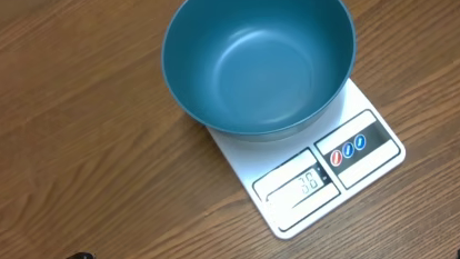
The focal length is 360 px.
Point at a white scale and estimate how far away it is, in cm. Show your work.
Position in the image: (303, 171)
Opposite edges: (244, 187), (373, 106)
Apparent span = √((373 - 244)² + (187 - 106)²) = 152 px
Physical span ≈ 15.1 cm
Distance = focal length × physical span / apparent span = 360 × 15.1 / 152 = 35.8 cm
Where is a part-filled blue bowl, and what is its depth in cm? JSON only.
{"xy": [259, 46], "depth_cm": 37.9}
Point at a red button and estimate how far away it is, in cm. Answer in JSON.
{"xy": [336, 157], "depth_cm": 35.2}
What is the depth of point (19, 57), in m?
0.458
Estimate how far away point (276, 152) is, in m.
0.356
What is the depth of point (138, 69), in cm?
43.3
